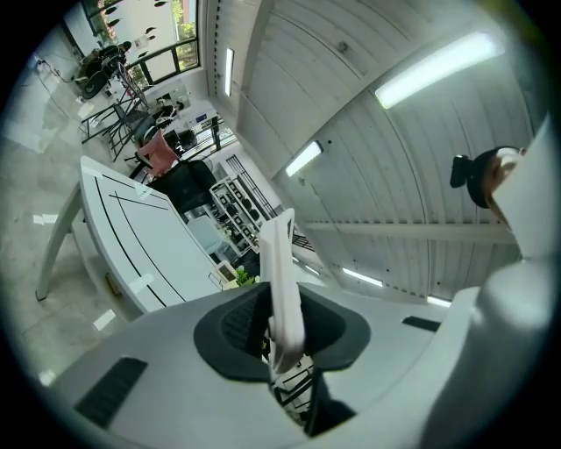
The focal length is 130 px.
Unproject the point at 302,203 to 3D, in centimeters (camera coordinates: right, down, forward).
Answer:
(67.9, -50.2, 368.0)

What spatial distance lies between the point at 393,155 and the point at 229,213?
332.4 centimetres

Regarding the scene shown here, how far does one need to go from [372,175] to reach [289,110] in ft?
5.628

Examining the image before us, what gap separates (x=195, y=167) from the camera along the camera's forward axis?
1103mm

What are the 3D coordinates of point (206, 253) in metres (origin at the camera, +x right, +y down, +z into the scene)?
(-0.422, 0.194, 0.705)

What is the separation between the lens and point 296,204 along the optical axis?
4057 mm

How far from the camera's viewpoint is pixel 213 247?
212.2 centimetres

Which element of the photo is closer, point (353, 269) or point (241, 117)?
point (241, 117)

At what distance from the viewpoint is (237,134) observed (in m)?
3.554

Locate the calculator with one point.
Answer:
(278, 263)

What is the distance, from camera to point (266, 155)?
3.439 metres

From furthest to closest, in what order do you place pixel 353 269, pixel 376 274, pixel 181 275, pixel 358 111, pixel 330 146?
pixel 353 269
pixel 376 274
pixel 330 146
pixel 358 111
pixel 181 275

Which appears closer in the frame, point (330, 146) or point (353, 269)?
point (330, 146)

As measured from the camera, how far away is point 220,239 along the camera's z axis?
7.235 ft

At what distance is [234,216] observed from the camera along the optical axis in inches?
127.89

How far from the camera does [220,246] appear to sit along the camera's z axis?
2449mm

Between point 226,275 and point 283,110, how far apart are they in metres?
2.661

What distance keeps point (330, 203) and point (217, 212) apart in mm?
3084
